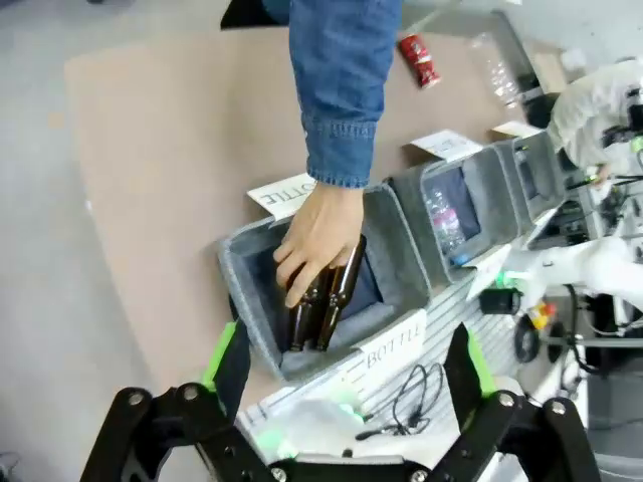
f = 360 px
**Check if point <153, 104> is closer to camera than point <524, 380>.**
yes

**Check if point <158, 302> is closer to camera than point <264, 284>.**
yes

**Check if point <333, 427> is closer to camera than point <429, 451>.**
no

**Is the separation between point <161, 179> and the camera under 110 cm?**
yes

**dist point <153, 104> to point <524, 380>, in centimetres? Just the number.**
128

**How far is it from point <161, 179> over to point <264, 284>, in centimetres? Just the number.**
22

